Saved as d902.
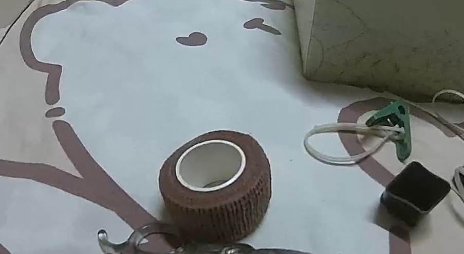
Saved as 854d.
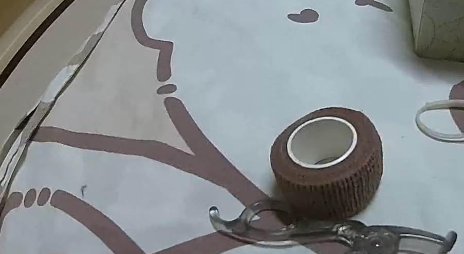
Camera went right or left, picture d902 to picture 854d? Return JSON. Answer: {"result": "left"}
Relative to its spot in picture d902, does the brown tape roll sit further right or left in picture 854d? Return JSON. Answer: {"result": "right"}
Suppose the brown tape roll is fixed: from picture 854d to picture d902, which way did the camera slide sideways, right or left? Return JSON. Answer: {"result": "right"}
